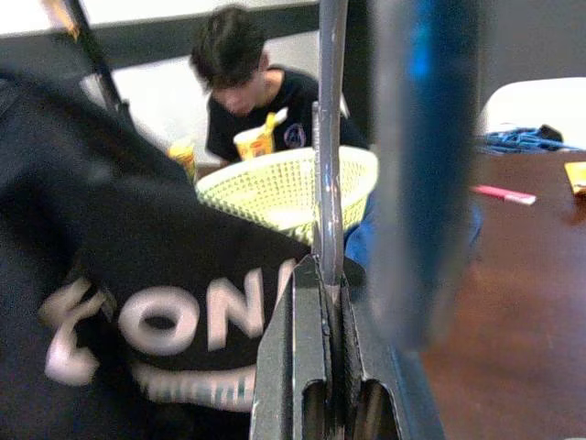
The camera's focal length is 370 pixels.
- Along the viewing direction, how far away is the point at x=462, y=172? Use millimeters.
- 63 millimeters
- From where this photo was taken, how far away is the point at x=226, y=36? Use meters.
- 0.841 meters
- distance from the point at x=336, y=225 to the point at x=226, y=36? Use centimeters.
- 87.6 centimeters
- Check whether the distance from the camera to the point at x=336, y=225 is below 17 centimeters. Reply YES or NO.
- YES
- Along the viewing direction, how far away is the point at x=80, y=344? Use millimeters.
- 148 millimeters
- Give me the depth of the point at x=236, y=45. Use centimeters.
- 84.9 centimeters
